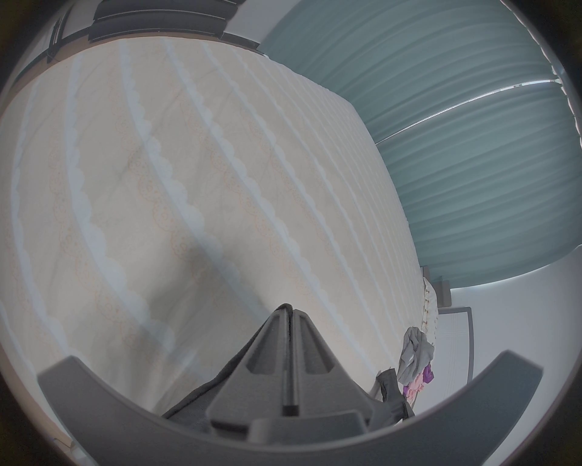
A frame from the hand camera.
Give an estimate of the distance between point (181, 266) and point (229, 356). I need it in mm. 92 mm
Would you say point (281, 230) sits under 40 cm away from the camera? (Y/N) Y
